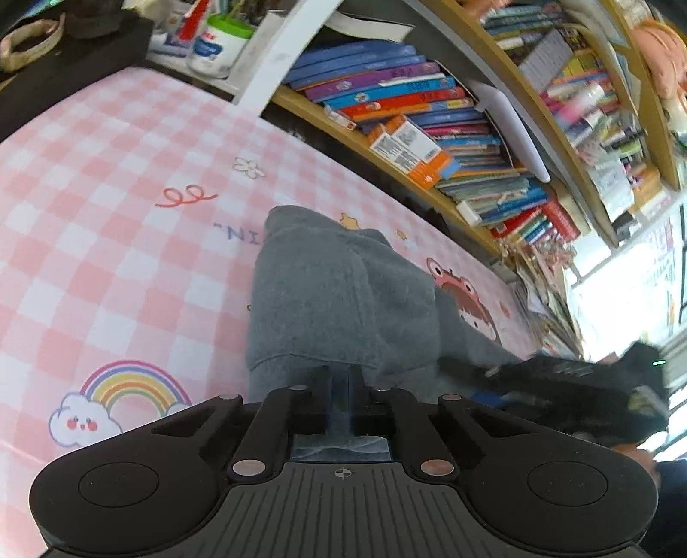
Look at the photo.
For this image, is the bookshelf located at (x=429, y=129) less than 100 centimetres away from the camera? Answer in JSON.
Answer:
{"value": true}
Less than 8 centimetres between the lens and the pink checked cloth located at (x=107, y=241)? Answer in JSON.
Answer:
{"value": false}
